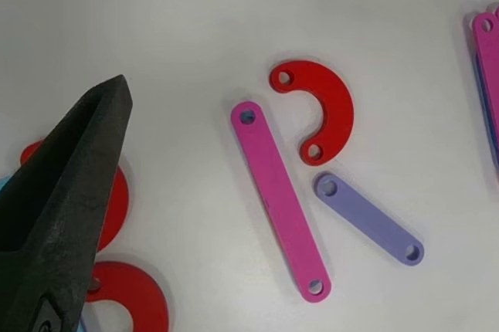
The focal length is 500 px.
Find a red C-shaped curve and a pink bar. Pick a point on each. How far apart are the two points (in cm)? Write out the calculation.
Red C-shaped curve: at (305, 76), depth: about 31.9 cm
Pink bar: at (250, 126), depth: about 30.3 cm
Gap in the image plane: about 4.6 cm
Depth gap = 31.9 - 30.3 = 1.6 cm
Straight-line distance = sqrt(gap in the image plane^2 + depth gap^2) = sqrt(4.6^2 + 1.6^2) = 4.9 cm
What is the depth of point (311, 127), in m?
0.322
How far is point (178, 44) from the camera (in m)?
0.308
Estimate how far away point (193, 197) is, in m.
0.303
